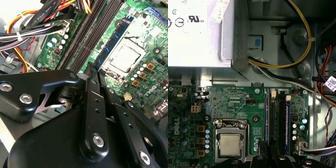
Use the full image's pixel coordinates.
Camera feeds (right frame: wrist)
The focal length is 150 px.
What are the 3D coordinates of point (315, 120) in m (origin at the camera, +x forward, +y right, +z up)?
(0.235, 0.101, -0.058)

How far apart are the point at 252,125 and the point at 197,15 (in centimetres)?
17.4

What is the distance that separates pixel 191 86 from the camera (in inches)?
9.26

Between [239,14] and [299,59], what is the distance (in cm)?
11.0

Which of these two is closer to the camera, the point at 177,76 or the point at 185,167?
the point at 177,76

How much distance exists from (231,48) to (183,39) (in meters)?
0.029

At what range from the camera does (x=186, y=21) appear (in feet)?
0.307

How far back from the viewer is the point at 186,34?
0.093 m

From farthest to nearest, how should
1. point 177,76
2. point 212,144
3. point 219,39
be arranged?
point 212,144 > point 177,76 > point 219,39

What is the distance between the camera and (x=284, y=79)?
0.750 feet

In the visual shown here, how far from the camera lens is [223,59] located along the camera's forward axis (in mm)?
92

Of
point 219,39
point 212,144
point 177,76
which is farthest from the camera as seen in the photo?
point 212,144

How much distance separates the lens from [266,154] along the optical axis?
4.53 inches

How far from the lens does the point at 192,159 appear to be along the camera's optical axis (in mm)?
230

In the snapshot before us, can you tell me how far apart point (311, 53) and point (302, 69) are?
30mm

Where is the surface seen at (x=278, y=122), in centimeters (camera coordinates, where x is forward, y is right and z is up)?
(22.0, 3.9, -5.6)

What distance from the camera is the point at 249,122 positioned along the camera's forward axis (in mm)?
229

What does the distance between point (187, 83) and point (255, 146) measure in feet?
0.471

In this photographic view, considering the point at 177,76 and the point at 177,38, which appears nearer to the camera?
the point at 177,38

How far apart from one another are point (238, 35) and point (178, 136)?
7.74 inches

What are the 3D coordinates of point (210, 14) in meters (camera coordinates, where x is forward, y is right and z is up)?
(0.093, -0.025, 0.042)

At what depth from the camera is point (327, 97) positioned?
0.691ft

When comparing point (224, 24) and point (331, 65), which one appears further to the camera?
point (331, 65)
